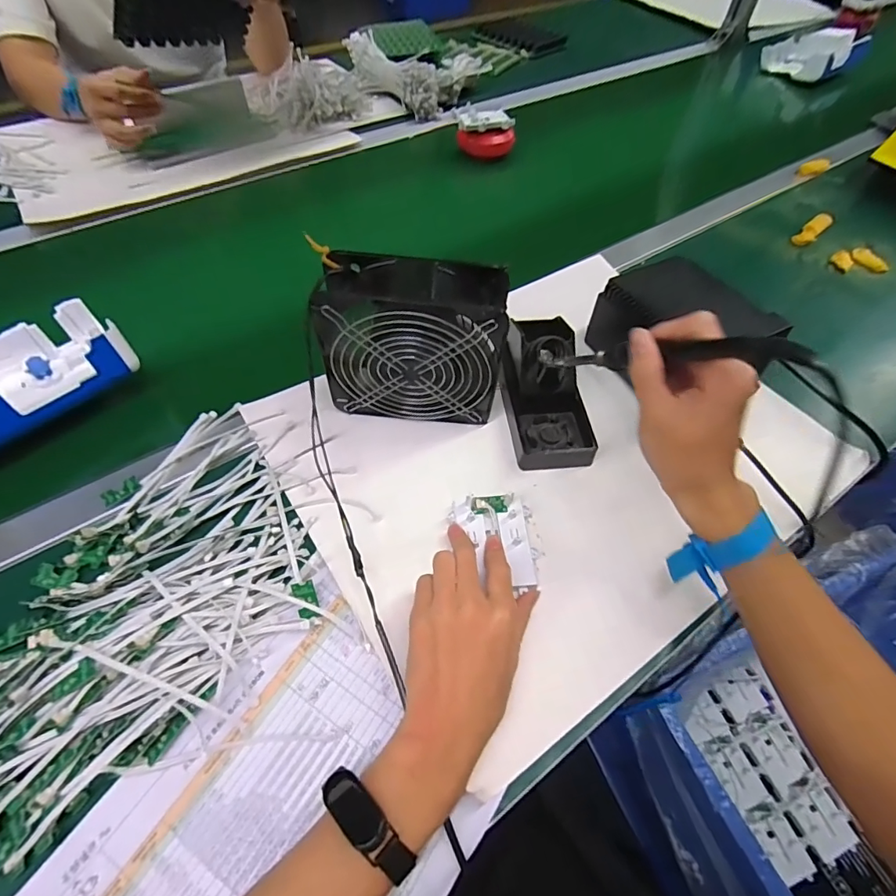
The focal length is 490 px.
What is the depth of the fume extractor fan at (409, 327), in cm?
43.5
